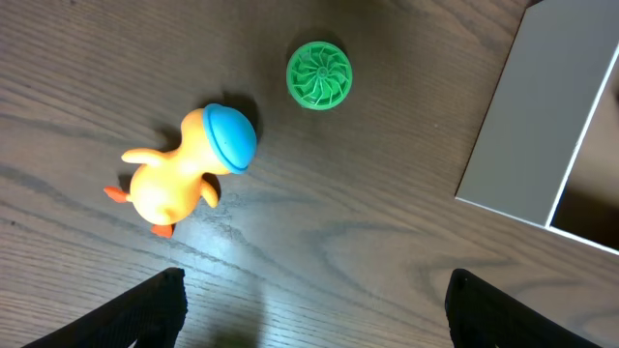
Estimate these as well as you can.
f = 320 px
Could you estimate how far the orange duck toy is from the gripper's fingertips in each direction? Please give signed x, y, z in centimetres, where the axes are x right, y up, z backward.

(-6.4, 5.0, -11.7)

From the spot where the gripper fingertips meet, where is the little green ridged wheel? I want three numbers in centimetres, along the camera axes x right, y up, z backward.

(0.7, 11.0, -14.3)

